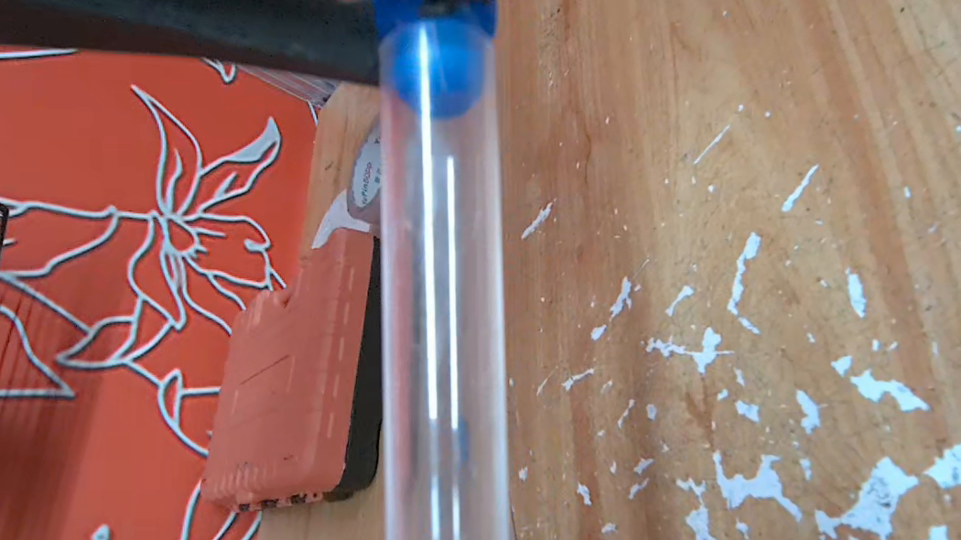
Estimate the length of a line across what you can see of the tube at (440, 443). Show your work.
Physical size ≈ 1.5 cm
Opposite edges: (384, 444), (506, 443)
Size in the image = sqrt((506 - 384)^2 + (444 - 443)^2) = 122 px
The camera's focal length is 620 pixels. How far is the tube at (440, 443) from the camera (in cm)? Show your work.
Depth = focal length * physical size / size in the image = 620 * 1.5 / 122 = 7.6 cm
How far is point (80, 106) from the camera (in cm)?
68.1
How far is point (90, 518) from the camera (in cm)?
56.5
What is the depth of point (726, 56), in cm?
28.4
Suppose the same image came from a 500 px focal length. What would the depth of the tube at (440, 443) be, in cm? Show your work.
Depth = focal length * physical size / size in the image = 500 * 1.5 / 122 = 6.1 cm
